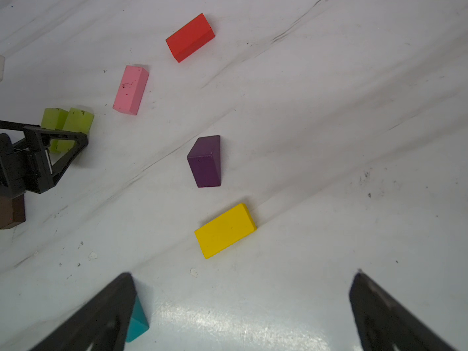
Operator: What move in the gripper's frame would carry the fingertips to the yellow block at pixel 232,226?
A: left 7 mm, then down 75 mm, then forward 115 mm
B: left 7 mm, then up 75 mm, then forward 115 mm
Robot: A
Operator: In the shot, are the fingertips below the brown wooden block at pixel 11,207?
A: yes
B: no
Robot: A
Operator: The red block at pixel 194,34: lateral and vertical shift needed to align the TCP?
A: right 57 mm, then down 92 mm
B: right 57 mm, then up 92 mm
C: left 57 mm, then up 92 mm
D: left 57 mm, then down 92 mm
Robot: C
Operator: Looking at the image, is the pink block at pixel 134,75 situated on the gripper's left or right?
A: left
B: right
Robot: A
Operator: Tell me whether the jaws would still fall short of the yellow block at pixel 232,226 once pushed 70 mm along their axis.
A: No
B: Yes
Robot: B
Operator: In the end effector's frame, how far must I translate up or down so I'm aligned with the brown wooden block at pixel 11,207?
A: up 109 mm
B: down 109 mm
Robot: B
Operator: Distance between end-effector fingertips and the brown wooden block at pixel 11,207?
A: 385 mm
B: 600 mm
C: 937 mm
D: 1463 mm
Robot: A
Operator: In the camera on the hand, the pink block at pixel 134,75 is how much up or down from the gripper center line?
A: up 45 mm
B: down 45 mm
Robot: A
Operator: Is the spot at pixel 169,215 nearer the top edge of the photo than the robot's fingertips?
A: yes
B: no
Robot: A
